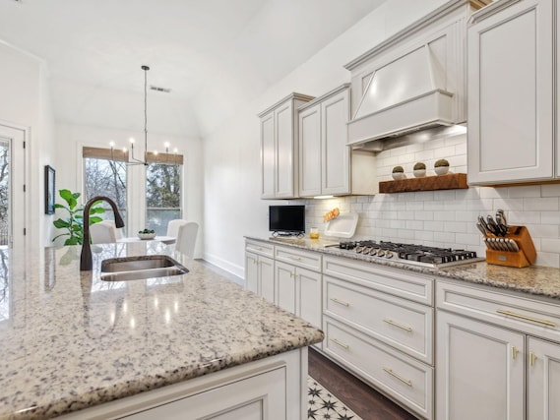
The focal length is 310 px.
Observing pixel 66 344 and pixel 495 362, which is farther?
pixel 495 362

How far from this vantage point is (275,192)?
3.72 m

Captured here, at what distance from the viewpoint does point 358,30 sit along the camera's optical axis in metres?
3.03

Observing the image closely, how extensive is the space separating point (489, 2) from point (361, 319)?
7.42 feet

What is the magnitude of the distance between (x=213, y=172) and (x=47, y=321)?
6.04 meters

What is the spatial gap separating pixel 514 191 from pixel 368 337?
51.3 inches

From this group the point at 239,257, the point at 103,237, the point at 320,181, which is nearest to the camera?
the point at 320,181

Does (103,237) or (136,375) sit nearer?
(136,375)

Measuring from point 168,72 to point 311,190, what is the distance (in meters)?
3.49

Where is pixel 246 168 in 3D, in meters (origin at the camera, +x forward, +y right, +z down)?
(5.29, -0.58, -0.70)

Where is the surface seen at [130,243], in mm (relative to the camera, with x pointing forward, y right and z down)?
(2662, -1307, 292)

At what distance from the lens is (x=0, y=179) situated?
3.73 metres

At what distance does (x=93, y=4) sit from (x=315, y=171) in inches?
121

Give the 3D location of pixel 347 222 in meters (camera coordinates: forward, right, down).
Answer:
(3.18, 0.68, 0.13)

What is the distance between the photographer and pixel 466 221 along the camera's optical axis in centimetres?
221

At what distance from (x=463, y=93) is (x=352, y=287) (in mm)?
1448

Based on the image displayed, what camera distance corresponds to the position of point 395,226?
273 centimetres

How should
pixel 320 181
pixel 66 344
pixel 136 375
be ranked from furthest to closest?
pixel 320 181 > pixel 66 344 > pixel 136 375

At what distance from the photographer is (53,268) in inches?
59.7

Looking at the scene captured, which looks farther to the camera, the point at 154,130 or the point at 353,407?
the point at 154,130

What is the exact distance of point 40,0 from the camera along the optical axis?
3.26 meters

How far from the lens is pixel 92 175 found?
616 cm

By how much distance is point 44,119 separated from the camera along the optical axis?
4475mm
